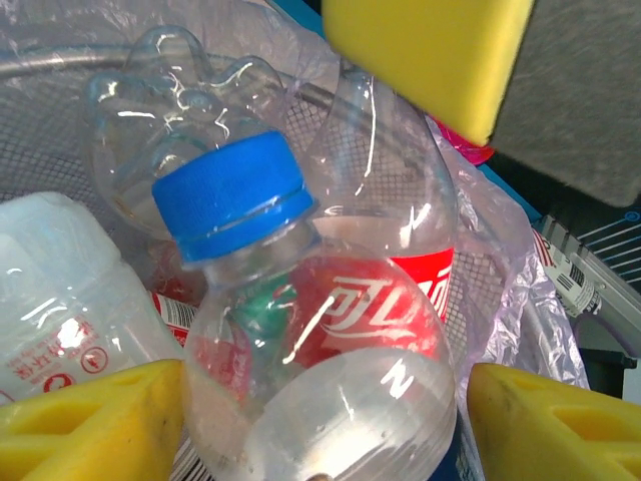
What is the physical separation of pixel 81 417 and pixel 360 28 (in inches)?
3.44

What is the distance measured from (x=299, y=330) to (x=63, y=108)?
112mm

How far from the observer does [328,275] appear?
0.267 feet

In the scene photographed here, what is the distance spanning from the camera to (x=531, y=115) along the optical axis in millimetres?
63

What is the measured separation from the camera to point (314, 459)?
7.2 cm

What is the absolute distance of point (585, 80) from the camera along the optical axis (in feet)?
0.193

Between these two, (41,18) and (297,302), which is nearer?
(297,302)

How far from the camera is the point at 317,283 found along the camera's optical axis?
8.1cm

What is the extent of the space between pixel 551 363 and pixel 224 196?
14.3 centimetres

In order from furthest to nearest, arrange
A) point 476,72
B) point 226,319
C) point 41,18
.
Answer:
1. point 41,18
2. point 226,319
3. point 476,72

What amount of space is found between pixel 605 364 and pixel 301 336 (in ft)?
1.279

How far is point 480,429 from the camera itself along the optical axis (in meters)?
0.086

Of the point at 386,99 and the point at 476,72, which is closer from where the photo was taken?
the point at 476,72

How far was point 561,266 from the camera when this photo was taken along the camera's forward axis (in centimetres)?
52.8

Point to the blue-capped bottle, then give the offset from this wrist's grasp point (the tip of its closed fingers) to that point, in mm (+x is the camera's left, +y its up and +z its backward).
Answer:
[331,331], offset (-1, 16, 15)

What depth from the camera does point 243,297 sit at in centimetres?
8.0

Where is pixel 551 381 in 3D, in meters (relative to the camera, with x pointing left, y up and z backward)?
(-0.046, -0.028, -0.077)

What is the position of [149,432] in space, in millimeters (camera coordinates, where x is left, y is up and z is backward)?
(34, -38, -76)
